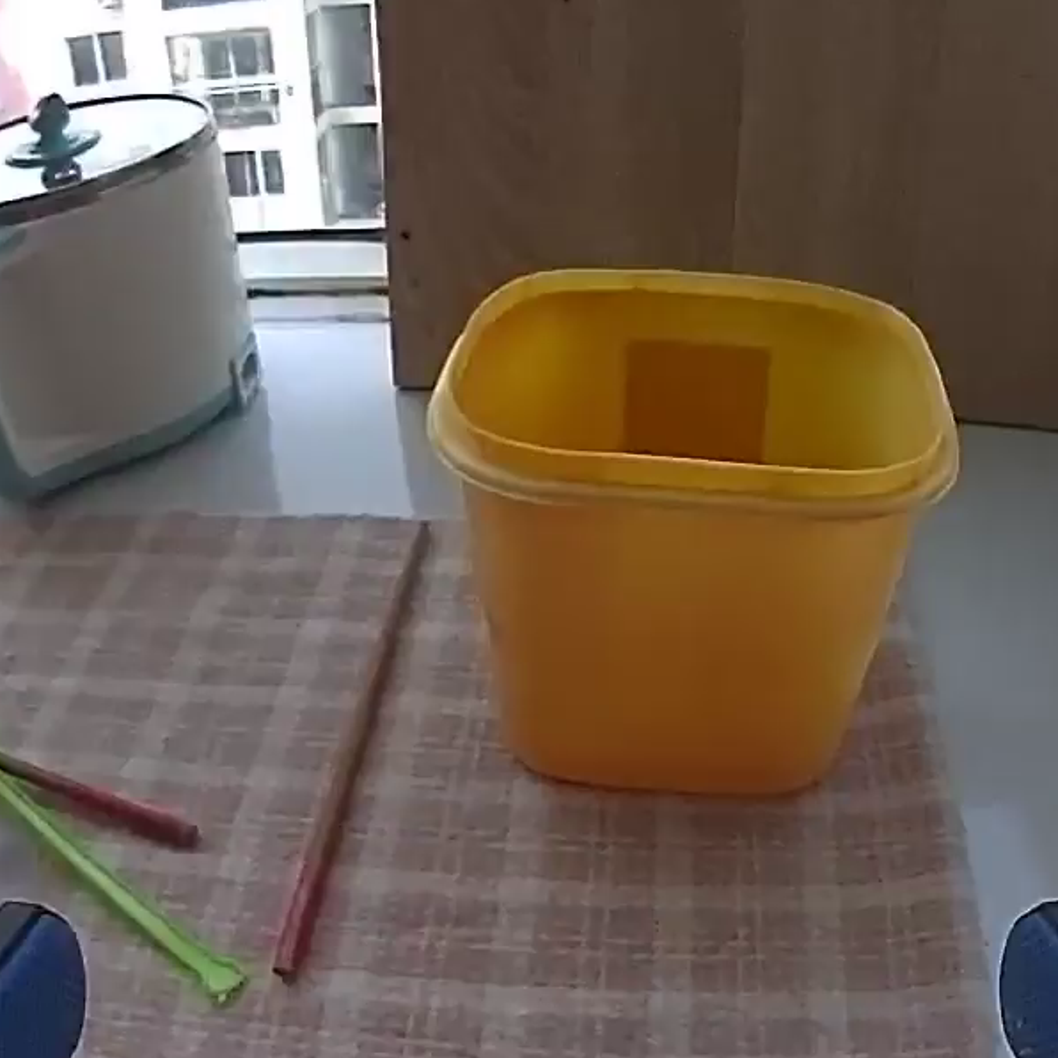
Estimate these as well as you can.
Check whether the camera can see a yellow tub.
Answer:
yep
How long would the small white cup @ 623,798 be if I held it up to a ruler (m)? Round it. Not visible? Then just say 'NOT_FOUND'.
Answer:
NOT_FOUND
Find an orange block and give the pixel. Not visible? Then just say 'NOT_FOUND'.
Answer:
NOT_FOUND
